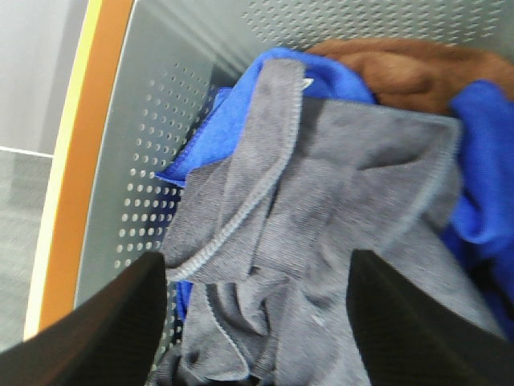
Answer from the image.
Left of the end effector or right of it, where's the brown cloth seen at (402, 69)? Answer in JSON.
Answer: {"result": "right"}
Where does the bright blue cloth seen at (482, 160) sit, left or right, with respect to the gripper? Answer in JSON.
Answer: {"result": "right"}
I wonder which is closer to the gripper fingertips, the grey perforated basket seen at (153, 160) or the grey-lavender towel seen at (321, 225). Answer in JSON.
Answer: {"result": "grey-lavender towel"}
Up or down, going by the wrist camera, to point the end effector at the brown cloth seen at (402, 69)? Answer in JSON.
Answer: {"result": "up"}
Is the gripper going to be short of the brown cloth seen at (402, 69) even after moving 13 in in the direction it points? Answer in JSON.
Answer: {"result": false}
